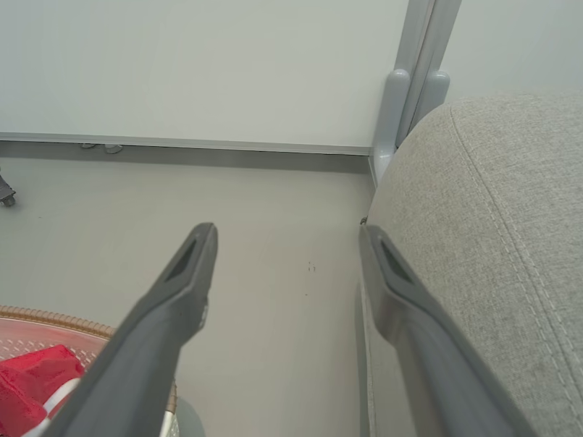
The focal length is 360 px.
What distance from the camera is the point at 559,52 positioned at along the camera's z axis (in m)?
0.57

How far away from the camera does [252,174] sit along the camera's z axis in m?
0.75

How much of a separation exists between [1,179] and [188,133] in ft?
1.18

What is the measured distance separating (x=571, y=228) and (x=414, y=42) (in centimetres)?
47.5

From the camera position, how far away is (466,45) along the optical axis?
1.862ft

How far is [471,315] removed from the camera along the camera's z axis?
20.3cm

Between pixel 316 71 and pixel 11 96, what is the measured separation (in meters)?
0.58

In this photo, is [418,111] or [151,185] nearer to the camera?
[418,111]

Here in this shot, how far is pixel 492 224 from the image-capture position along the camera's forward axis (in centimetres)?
22.2

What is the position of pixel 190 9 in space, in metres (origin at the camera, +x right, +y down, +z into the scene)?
(-0.159, -0.329, 0.534)

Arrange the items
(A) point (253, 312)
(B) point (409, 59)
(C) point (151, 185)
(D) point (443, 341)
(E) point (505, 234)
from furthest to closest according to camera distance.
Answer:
(C) point (151, 185) → (B) point (409, 59) → (A) point (253, 312) → (E) point (505, 234) → (D) point (443, 341)

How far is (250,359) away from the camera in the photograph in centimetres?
47.7

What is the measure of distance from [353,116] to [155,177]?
42.2 cm

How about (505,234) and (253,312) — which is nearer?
(505,234)

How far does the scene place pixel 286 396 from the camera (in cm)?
44.6

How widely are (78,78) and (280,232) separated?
46.5cm

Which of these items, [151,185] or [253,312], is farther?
[151,185]

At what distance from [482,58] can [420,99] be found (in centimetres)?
11.1

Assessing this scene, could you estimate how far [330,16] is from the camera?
543mm

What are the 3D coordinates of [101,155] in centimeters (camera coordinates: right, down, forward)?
(-43.5, -14.5, 78.5)

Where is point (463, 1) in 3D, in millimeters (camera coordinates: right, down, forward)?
(257, -326, 524)

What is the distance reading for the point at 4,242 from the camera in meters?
0.60

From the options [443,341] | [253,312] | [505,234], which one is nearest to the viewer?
[443,341]
